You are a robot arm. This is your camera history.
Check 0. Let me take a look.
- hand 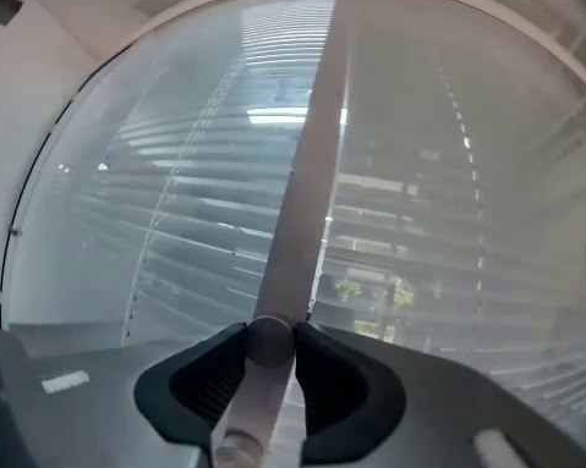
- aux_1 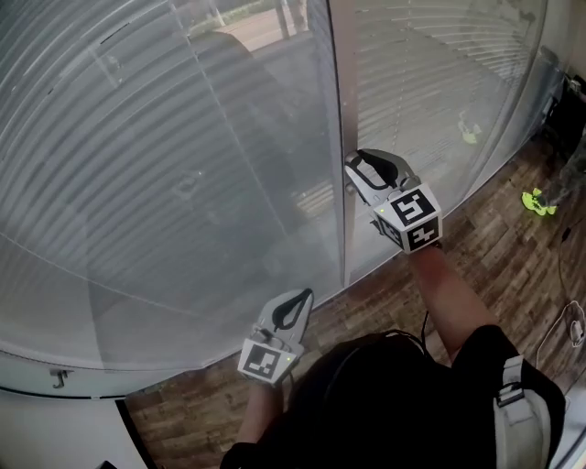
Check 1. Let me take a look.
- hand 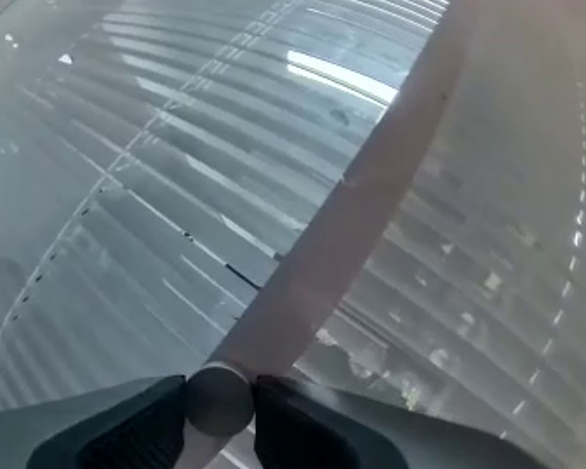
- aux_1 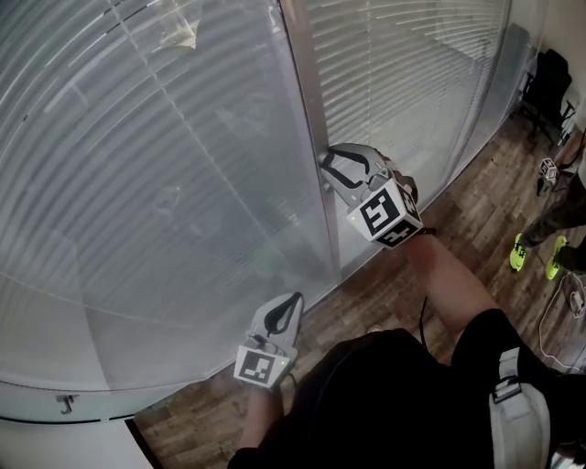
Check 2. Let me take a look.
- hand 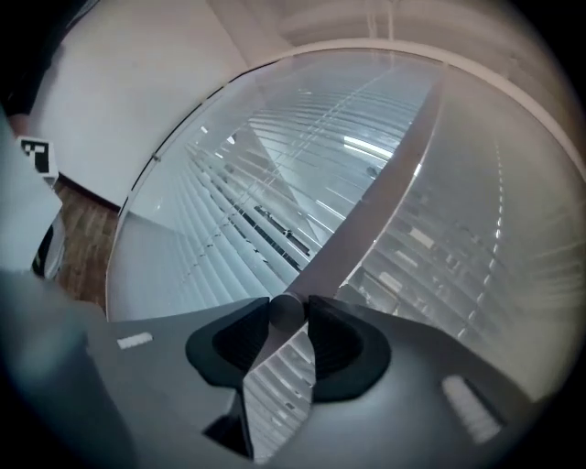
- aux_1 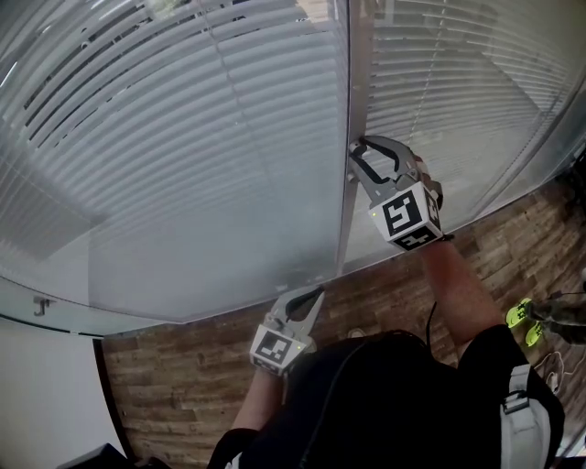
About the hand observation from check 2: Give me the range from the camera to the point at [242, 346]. 0.062 m.
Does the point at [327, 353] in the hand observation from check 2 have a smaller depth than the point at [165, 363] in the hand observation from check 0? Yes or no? No.
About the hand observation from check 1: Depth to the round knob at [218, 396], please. 0.090 m.
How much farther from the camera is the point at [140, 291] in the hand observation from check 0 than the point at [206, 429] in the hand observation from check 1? 0.069 m.
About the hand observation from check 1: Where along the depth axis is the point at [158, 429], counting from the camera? 0.065 m.
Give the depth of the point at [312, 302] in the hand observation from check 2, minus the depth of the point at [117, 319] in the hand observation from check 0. -0.062 m.
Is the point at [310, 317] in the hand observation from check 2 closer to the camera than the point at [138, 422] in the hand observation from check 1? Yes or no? No.
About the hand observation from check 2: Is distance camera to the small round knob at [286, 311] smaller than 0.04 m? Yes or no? No.
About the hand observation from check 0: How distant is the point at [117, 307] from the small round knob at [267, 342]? 0.200 m.
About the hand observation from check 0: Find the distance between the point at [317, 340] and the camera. 0.076 m.
